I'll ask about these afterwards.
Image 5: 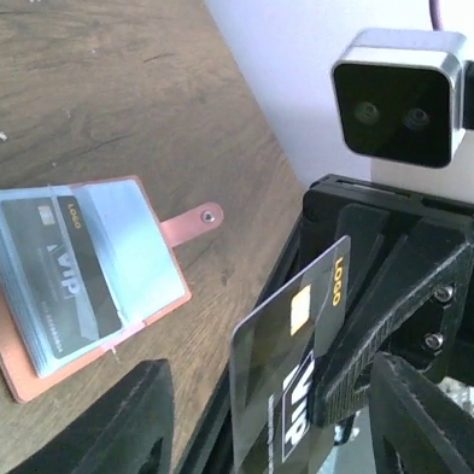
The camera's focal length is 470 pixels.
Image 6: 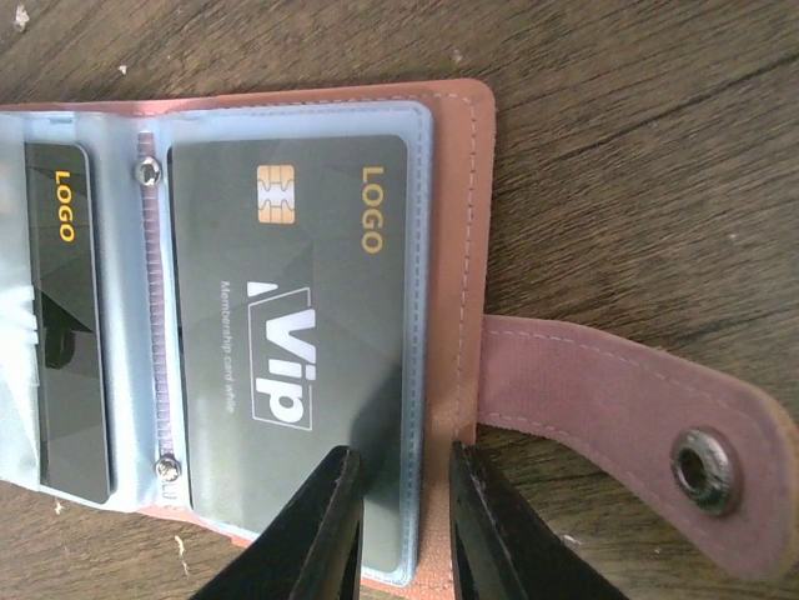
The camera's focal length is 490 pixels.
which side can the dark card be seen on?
Left
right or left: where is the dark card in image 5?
Left
